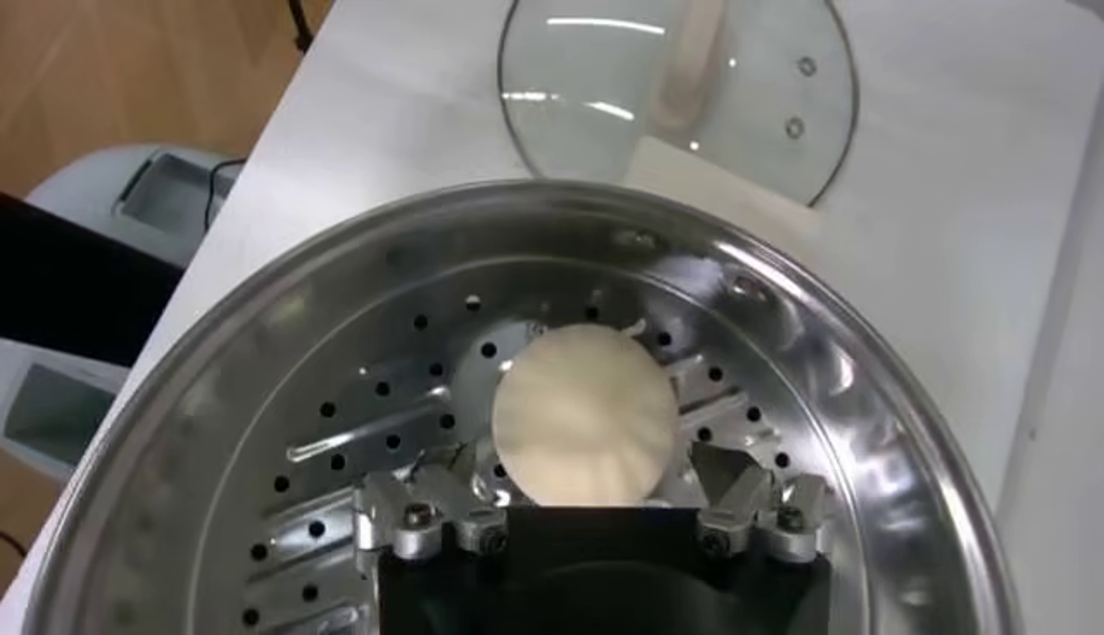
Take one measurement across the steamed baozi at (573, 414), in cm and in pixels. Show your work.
Physical size ≈ 7.2 cm
Opposite edges: (492, 414), (678, 414)
Apparent size = 678 − 492 = 186 px
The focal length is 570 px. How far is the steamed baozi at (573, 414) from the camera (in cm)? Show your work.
Depth = focal length × physical size ÷ apparent size = 570 × 7.2 ÷ 186 = 22.1 cm
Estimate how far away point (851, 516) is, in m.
0.23
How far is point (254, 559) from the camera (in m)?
0.23
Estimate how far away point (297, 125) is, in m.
0.43
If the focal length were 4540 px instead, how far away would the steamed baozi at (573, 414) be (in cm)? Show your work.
Depth = focal length × physical size ÷ apparent size = 4540 × 7.2 ÷ 186 = 175.7 cm
